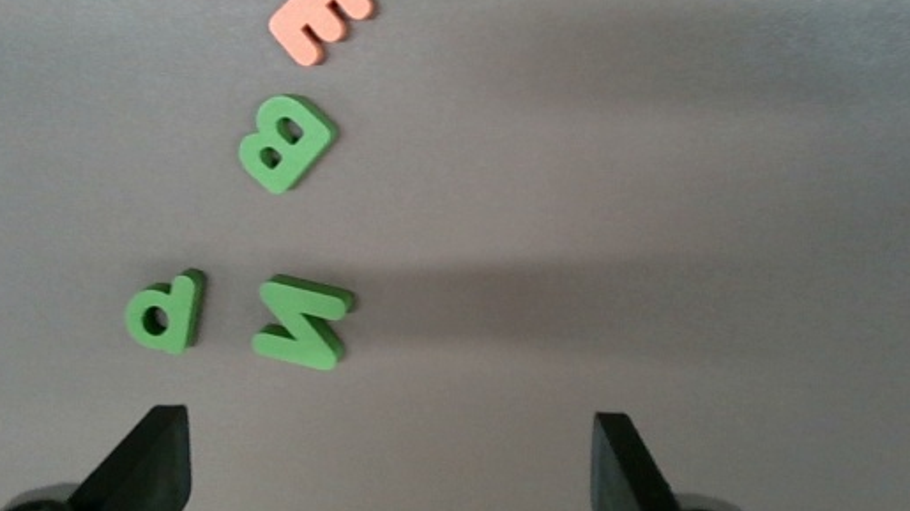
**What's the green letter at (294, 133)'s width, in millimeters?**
34 millimeters

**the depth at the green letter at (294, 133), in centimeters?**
24.2 centimeters

